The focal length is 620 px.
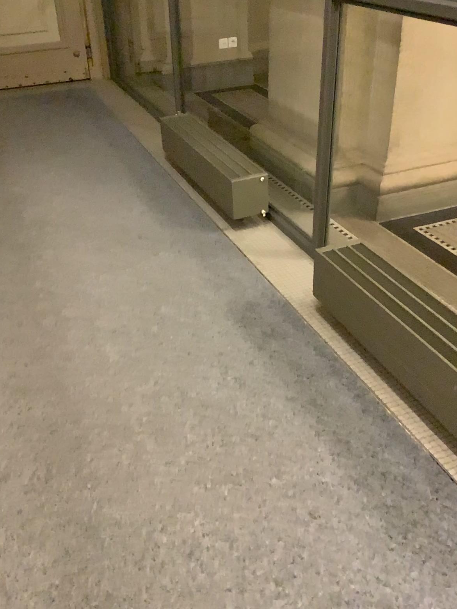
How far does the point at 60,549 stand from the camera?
5.32ft

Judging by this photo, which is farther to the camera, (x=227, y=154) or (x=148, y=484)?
(x=227, y=154)

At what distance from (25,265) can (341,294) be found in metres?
1.51

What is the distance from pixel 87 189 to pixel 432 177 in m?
1.98

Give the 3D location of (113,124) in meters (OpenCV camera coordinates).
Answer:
(-0.88, -1.38, 4.70)

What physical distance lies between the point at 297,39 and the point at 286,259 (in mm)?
1195

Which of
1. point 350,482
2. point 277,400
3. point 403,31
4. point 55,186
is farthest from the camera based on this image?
point 55,186

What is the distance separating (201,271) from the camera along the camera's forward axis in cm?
282

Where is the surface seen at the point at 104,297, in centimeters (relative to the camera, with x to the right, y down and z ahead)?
(-53, -3, 265)

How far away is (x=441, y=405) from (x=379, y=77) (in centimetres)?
191

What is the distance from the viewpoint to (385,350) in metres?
2.10

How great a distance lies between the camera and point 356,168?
3.33 metres

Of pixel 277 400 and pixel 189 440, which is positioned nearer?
pixel 189 440

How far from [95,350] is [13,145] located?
2656mm

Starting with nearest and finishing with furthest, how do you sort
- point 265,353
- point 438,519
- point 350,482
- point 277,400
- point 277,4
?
point 438,519 → point 350,482 → point 277,400 → point 265,353 → point 277,4

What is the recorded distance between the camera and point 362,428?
195cm

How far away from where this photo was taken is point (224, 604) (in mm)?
1491

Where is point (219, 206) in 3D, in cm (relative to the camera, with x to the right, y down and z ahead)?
(-5, -52, 329)

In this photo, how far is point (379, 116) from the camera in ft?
10.4

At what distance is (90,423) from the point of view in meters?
2.01

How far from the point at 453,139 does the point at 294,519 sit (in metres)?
2.37

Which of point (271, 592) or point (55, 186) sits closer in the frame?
point (271, 592)

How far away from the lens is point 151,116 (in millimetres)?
4840
